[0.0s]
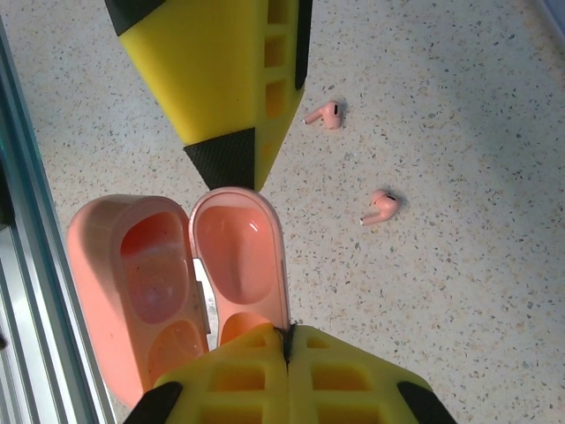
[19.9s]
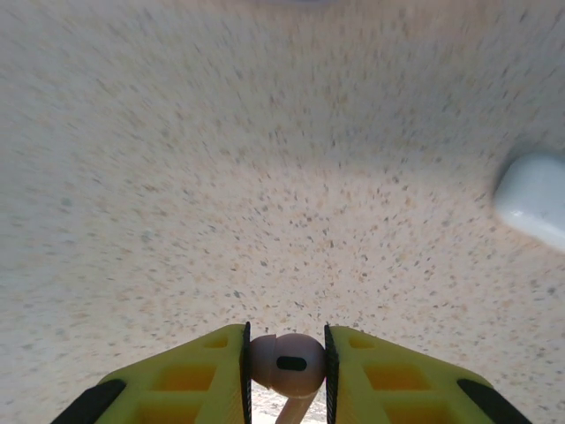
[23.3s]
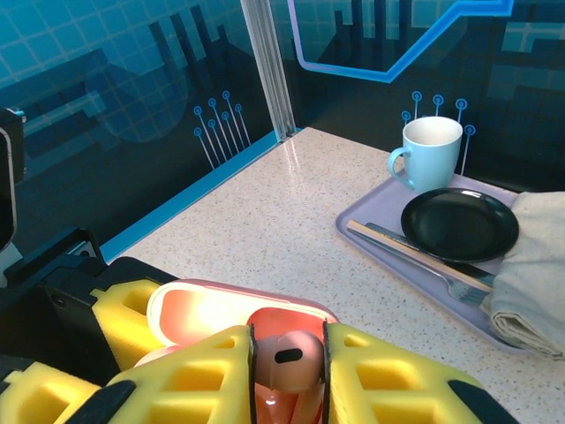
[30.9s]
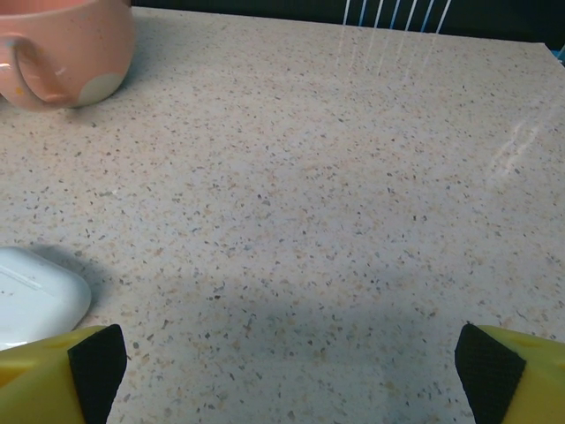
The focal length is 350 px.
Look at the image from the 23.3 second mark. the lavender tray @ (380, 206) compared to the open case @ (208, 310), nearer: the open case
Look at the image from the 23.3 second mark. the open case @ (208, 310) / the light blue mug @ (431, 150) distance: 0.47 m
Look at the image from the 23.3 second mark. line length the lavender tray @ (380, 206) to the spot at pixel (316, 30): 0.35 m
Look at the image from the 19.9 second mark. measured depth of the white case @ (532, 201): 0.19 m
